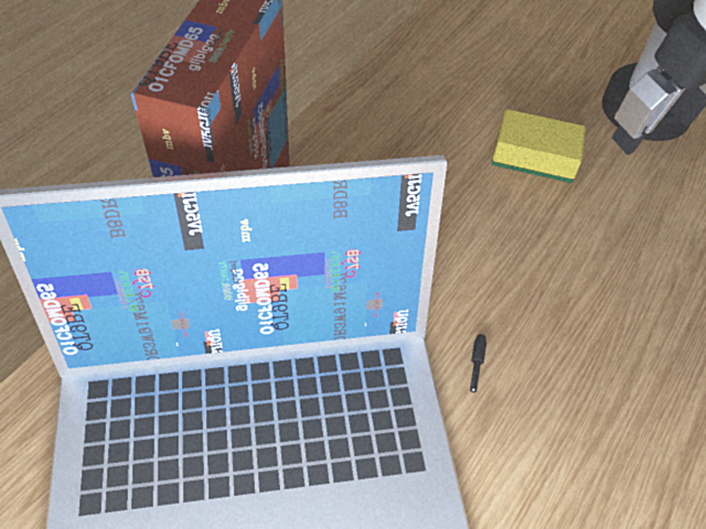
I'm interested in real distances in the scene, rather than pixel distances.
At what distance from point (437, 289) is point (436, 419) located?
0.454 feet

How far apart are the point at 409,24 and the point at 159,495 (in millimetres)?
651

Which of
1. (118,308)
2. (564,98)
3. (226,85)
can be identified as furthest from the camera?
(564,98)

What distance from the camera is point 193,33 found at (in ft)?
1.766

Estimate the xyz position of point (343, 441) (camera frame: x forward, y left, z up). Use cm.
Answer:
(57.5, 0.7, -14.1)

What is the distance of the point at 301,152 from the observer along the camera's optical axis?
2.560 ft

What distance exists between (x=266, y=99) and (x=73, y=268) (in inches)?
8.37

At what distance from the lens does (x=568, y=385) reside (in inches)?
24.68

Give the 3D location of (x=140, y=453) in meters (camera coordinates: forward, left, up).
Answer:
(0.562, 0.166, -0.148)

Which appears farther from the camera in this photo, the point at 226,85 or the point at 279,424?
the point at 279,424

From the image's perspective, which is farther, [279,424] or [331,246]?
[279,424]

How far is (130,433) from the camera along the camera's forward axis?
572mm

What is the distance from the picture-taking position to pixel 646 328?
2.180ft

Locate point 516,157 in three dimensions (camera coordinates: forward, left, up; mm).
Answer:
(760, -173, 113)

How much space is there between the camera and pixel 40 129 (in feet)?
6.882

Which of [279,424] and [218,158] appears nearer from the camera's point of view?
[218,158]

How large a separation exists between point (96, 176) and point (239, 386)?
1.567m

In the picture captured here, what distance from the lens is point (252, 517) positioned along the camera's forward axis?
53.8 cm

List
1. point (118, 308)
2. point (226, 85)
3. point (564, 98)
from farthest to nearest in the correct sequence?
point (564, 98), point (118, 308), point (226, 85)

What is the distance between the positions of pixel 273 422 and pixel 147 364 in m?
0.119

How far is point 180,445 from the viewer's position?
22.36 inches

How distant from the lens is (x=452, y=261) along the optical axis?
0.701 meters

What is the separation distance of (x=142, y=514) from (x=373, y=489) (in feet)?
0.569
